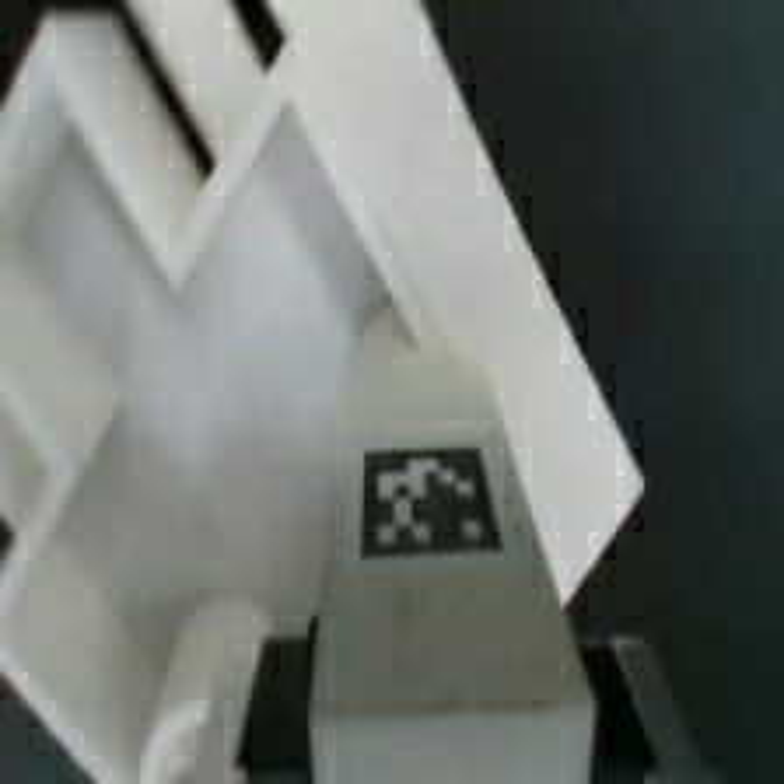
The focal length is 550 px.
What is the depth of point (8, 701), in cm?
15.8
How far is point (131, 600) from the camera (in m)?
0.152
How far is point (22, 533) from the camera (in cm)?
12.1
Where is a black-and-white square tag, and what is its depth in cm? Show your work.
Pixel: (414, 502)
Edges: (366, 505), (488, 498)
Size in pixels = sqrt((488 - 366)^2 + (505 - 498)^2) = 122 px
Real size: about 1.8 cm
Distance = focal length * real size / size in pixels = 550 * 1.8 / 122 = 8.1 cm
